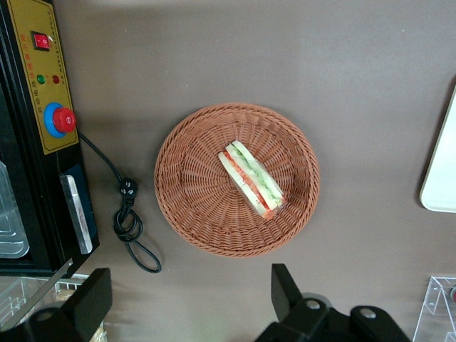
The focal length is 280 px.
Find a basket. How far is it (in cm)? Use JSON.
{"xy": [186, 214], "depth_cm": 54.5}
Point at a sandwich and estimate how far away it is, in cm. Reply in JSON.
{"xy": [251, 179], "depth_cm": 44.8}
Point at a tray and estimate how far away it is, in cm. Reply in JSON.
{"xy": [442, 179], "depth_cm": 51.9}
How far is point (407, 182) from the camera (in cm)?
52.9
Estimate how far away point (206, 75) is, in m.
0.49
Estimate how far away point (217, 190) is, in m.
0.54
